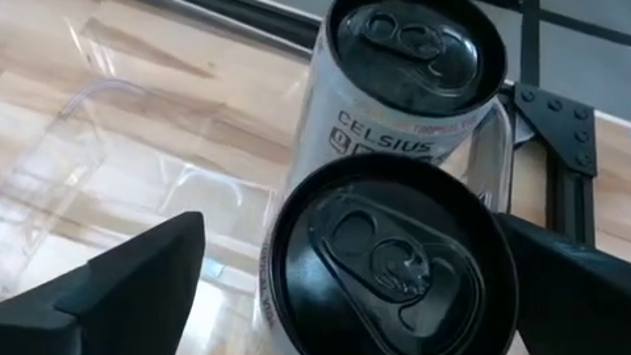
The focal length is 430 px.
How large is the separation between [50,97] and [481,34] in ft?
0.88

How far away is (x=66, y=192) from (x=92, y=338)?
0.725 ft

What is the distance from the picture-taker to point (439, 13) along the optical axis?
0.435 ft

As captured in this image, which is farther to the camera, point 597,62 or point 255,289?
point 597,62

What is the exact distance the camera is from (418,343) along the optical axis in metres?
0.09

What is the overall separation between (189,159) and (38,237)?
0.309 ft

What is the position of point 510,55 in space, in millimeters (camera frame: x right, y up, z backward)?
(725, 454, -1584)

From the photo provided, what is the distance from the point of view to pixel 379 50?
4.90 inches

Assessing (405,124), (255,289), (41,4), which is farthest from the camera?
(41,4)

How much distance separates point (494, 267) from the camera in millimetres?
95

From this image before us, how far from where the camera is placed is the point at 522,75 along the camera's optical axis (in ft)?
5.07

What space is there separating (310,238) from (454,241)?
0.105 feet

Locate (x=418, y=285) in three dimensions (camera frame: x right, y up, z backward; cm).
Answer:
(2.1, -2.3, -9.1)

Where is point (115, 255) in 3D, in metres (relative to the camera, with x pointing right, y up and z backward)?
(-0.037, -0.014, -0.078)

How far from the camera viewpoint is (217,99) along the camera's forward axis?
294 millimetres

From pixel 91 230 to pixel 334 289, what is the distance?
20.2 cm

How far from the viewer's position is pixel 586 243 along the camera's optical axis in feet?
0.88

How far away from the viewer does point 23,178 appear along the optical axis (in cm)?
24.8

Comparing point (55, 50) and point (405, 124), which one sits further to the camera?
point (55, 50)

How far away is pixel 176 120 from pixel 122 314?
0.23 metres

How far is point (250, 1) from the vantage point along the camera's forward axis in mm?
328

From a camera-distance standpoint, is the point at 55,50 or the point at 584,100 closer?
the point at 55,50

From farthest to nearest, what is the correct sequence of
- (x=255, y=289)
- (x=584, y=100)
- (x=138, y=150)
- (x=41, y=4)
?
(x=584, y=100) > (x=41, y=4) > (x=138, y=150) > (x=255, y=289)
